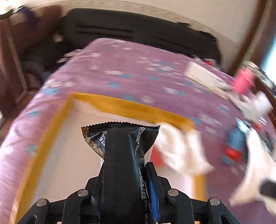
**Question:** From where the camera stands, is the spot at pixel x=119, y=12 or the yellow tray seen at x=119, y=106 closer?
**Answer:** The yellow tray seen at x=119, y=106

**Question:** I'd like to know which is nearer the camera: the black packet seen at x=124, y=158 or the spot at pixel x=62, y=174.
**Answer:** The black packet seen at x=124, y=158

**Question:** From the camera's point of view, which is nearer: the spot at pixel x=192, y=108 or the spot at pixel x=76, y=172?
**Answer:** The spot at pixel x=76, y=172

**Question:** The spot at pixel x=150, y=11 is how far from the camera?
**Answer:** About 1.303 m

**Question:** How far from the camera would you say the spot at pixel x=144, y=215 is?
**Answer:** About 0.063 m

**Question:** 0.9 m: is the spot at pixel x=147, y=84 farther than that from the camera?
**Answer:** No

